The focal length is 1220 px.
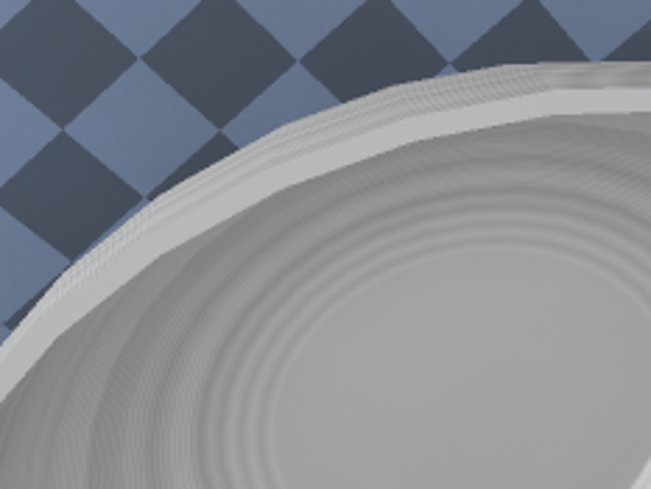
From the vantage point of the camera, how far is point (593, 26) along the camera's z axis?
0.638 ft

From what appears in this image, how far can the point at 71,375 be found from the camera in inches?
7.42

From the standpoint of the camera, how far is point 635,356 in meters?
0.225

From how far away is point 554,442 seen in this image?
0.766ft

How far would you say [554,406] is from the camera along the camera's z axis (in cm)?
22.9

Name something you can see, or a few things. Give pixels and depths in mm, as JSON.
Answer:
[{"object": "bowl", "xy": [523, 445], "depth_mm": 233}]
